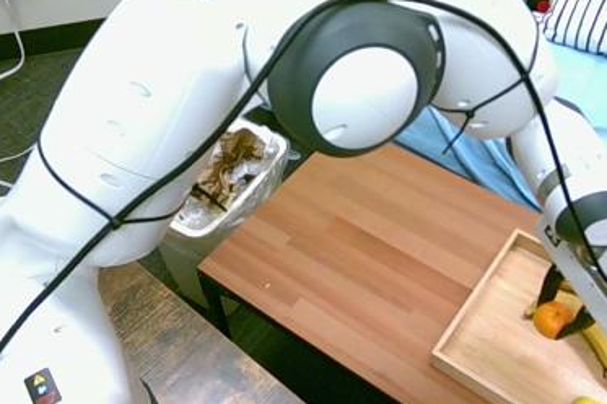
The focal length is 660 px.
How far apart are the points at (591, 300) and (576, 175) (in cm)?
22.9
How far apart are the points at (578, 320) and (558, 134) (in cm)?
29.2
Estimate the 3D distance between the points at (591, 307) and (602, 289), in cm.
4.4
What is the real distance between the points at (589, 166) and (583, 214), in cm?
5.5
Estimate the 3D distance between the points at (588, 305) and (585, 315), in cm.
1.7
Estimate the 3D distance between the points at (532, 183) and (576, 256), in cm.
17.2
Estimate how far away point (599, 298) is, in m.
0.840
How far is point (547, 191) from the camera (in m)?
0.734
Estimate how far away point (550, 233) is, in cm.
91.2
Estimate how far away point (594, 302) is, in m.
0.848
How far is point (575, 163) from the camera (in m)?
0.720
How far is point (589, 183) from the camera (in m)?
0.699
